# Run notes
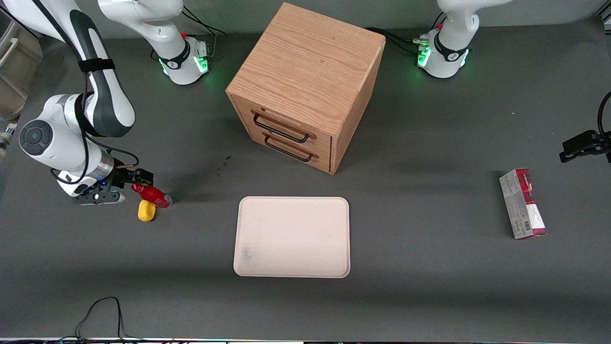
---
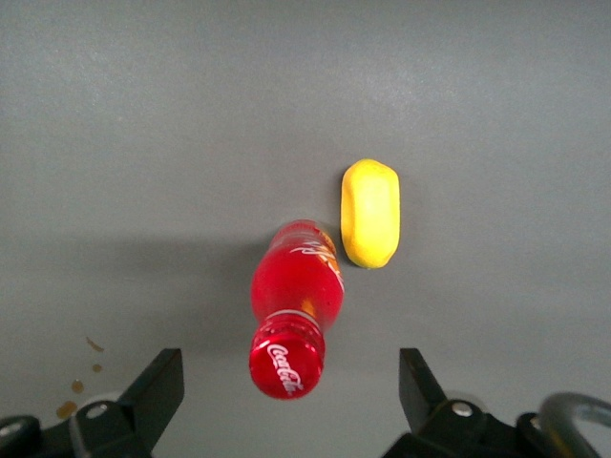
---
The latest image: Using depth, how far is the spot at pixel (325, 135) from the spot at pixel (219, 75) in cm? 9.6
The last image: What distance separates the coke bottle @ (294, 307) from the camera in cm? 15.2
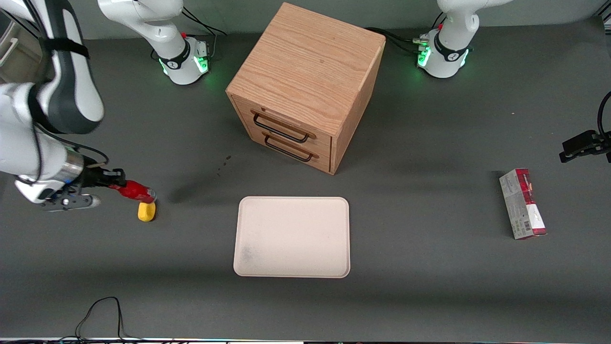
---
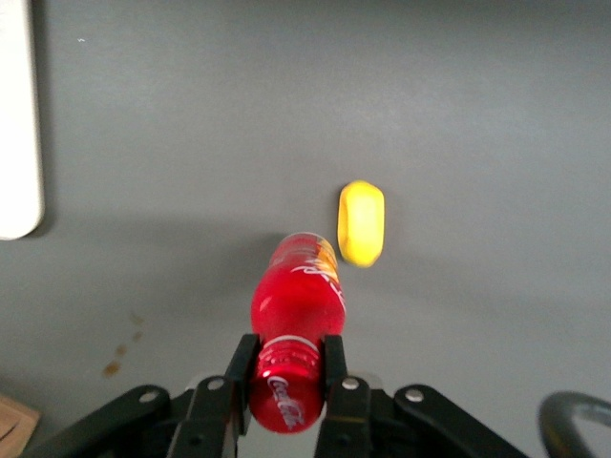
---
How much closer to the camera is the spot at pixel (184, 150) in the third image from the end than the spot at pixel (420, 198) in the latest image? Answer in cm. 7.9
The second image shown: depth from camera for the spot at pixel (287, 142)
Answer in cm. 29.8
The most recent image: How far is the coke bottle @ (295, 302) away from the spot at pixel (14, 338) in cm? 42.0
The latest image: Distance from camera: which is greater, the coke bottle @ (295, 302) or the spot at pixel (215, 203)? spot at pixel (215, 203)
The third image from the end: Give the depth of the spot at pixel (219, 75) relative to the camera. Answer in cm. 28.9
